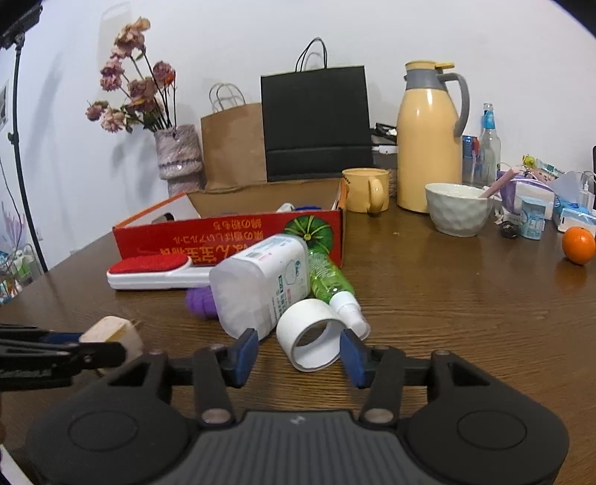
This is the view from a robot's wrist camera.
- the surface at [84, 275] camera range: 38.0 centimetres
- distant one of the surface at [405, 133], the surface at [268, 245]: The surface at [405, 133]
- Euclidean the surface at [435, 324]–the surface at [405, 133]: 40.2 centimetres
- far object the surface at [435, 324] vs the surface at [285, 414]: The surface at [435, 324]
